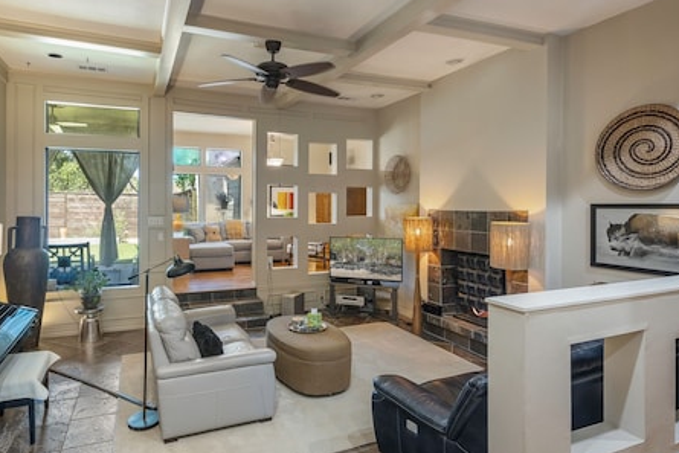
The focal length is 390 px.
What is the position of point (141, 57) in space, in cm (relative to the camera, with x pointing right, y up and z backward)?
(-216, 184, -392)

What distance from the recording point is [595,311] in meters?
2.04

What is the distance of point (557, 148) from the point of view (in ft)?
13.7

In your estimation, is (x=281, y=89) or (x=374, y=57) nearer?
(x=374, y=57)

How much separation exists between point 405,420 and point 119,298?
4165mm

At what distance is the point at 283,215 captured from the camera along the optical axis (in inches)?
242

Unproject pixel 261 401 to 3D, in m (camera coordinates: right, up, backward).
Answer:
(-0.63, -1.35, -3.09)

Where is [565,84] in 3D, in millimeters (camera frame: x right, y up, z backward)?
(2156, 1405, -4118)

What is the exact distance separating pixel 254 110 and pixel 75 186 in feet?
8.84

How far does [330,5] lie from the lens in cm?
312

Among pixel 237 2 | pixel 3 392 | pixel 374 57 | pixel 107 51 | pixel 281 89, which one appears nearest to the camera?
pixel 3 392

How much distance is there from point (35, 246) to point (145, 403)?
2.45m

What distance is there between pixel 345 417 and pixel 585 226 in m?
2.82

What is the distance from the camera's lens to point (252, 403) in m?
3.05

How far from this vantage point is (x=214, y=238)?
8748 millimetres

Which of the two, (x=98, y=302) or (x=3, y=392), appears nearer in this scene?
(x=3, y=392)

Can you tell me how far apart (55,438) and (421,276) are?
4.42m

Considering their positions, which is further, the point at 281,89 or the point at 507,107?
the point at 281,89

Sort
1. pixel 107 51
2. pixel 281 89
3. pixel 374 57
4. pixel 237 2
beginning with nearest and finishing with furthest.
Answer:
pixel 237 2
pixel 107 51
pixel 374 57
pixel 281 89

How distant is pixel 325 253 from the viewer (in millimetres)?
6690

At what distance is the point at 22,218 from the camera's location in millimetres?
3942

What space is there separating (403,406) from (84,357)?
3.62 metres

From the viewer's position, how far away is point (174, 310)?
3.15m
